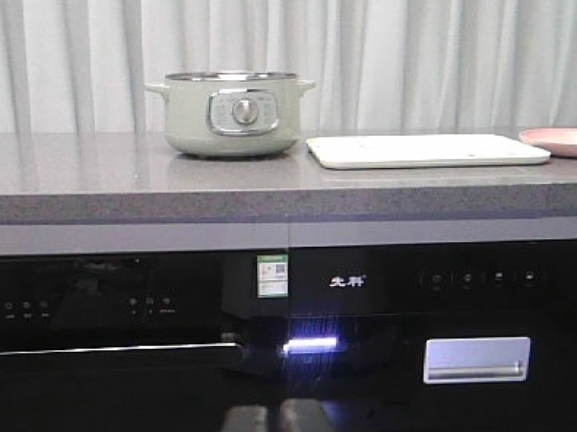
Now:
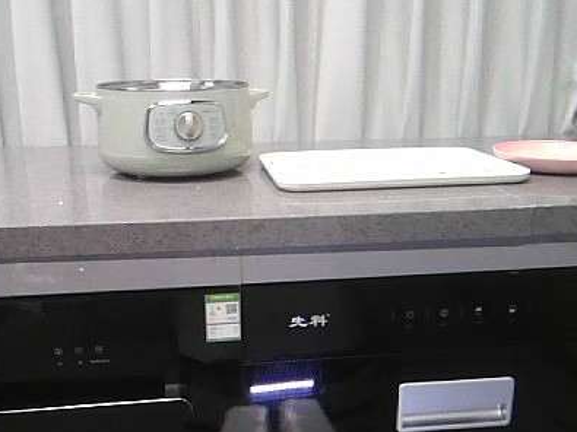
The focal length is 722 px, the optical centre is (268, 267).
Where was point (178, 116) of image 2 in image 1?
[236, 102]
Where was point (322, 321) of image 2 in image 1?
[358, 282]
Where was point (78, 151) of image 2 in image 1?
[144, 135]
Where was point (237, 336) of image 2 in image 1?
[284, 293]
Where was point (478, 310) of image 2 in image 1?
[498, 275]
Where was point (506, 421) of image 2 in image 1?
[522, 376]
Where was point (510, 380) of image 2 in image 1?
[527, 339]
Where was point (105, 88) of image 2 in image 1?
[172, 78]
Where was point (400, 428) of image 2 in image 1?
[427, 380]
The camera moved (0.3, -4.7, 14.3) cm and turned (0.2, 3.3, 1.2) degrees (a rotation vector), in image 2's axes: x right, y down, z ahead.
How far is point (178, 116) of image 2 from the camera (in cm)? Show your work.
Same point in image 1: (236, 102)
Lens distortion: small
With the camera's turn undone = (236, 102) rotated by (-0.2, -3.3, -1.2) degrees = (191, 105)
Disparity in x = 191 − 178 = 13 px
Pixels from centre = 191 − 268 = -77 px
Depth = (focal length × move right − pixels from centre × move ahead) ÷ disparity = (722 × 0.3 − (-77) × 14.3) ÷ 13 = (216.6 − (-1101.1)) ÷ 13 = 1317.7 ÷ 13 = 101.4 cm
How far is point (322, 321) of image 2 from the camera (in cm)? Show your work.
Same point in image 1: (358, 282)
Lens distortion: small
With the camera's turn undone = (358, 282) rotated by (-0.2, -3.3, -1.2) degrees = (316, 283)
Disparity in y = 283 − 321 = -38 px
Pixels from centre = 283 − 267 = 16 px
Depth = (focal length × move down − pixels from centre × move ahead) ÷ disparity = (722 × (-4.7) − 16 × 14.3) ÷ (-38) = (-3393.4 − 228.8) ÷ (-38) = -3622.2 ÷ (-38) = 95.3 cm
